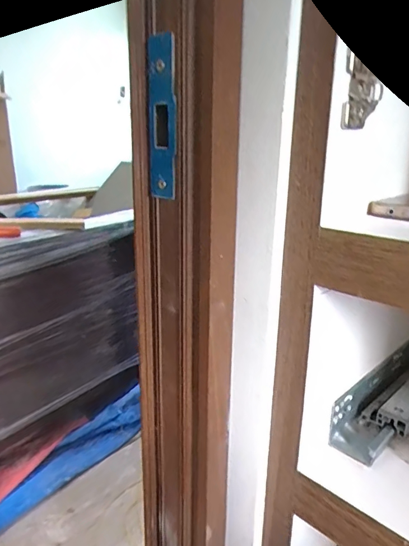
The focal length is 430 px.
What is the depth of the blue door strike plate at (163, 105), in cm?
34.4
